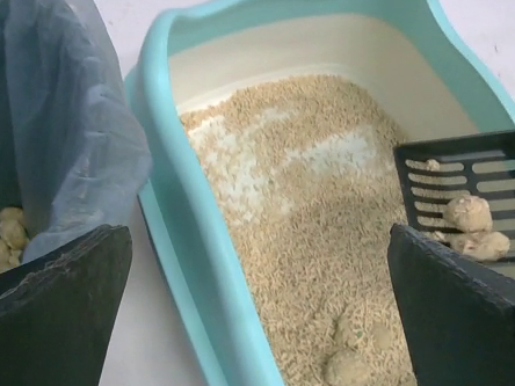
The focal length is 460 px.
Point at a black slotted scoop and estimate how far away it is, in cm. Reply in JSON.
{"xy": [506, 168], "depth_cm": 34.2}
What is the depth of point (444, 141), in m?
0.348
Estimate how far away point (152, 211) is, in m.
0.357
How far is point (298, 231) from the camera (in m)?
0.458
